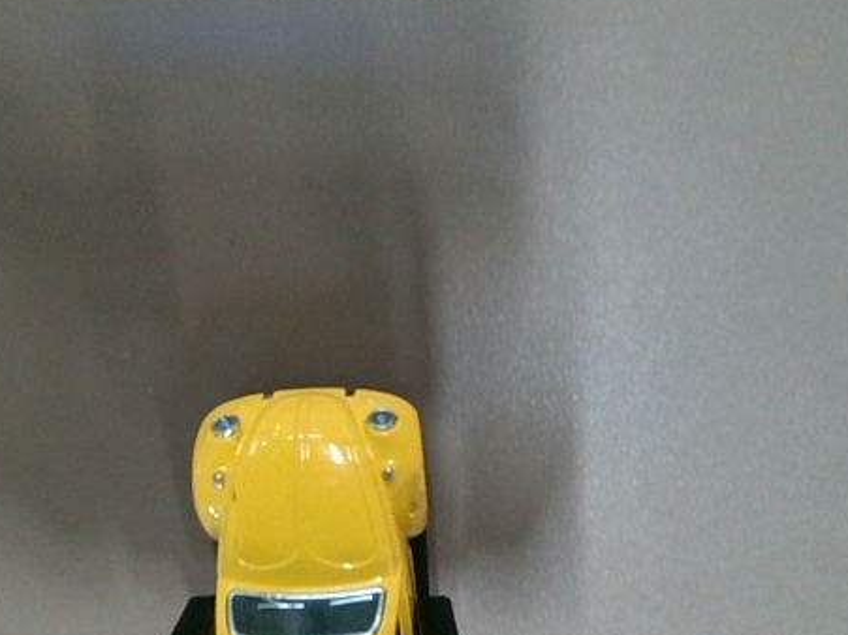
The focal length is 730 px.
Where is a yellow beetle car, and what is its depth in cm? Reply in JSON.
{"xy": [309, 476], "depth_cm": 13.3}
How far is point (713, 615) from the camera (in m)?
0.16
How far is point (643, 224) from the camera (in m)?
0.14
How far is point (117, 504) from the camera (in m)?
0.16
